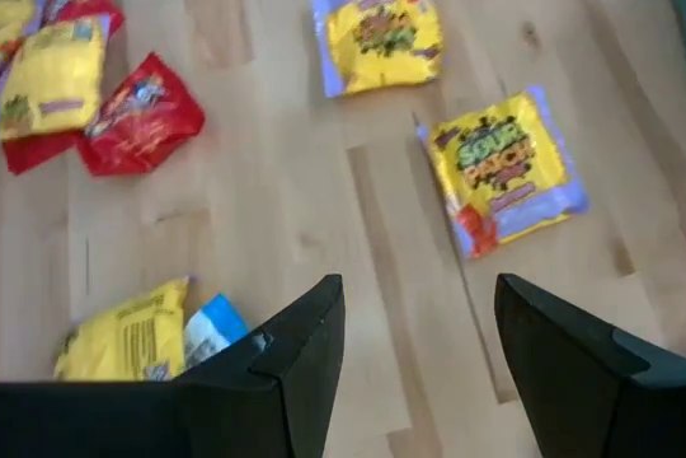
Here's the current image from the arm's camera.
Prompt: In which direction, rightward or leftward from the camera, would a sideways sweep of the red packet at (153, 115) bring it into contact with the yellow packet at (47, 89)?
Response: Leftward.

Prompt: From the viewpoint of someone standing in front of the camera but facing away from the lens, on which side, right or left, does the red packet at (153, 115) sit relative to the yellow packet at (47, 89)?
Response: Right.

